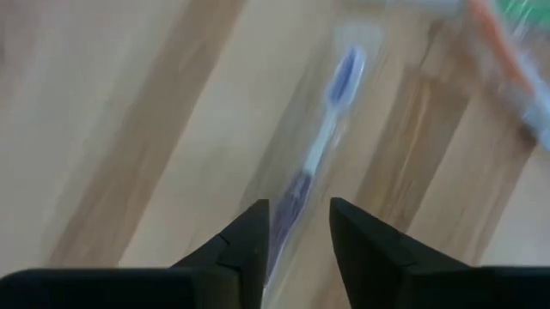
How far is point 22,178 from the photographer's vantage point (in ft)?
0.477

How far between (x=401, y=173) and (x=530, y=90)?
83 millimetres

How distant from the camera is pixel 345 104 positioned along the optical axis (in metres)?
0.149

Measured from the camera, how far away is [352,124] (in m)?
0.149

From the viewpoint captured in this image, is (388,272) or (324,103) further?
(324,103)

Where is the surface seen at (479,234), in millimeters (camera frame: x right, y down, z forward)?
(112, 43, 152)

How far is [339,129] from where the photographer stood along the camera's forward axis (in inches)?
5.87

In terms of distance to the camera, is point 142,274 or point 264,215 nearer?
point 142,274

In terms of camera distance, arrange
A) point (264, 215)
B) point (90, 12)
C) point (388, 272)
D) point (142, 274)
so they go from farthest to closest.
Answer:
point (90, 12) → point (264, 215) → point (388, 272) → point (142, 274)

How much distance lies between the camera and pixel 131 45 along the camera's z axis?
0.146 m

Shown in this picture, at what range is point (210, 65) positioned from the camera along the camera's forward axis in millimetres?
147

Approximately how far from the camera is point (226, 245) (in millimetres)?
67

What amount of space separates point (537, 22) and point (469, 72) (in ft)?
0.146

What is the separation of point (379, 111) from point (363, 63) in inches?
1.07

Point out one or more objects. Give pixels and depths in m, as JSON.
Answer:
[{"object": "blue-headed toothbrush", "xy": [322, 146], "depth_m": 0.149}]

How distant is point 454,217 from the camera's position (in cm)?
15.1

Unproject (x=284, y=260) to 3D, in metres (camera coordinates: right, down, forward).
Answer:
(0.004, 0.056, 0.149)

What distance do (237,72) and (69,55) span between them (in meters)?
0.089
